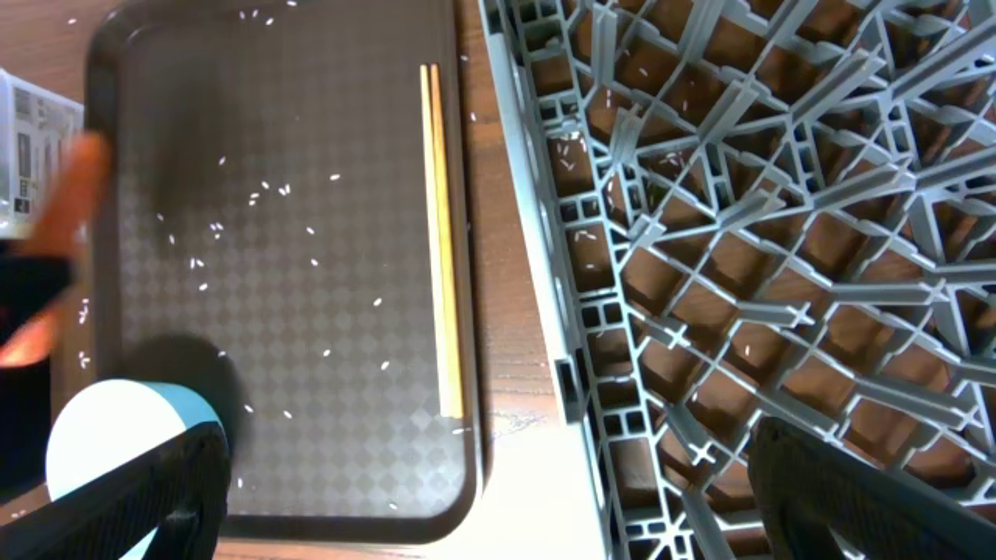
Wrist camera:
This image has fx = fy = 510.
* **wrist-cam end effector alignment to the black tray at (282,95) (cm; positive means right and up):** -15.8, +3.9
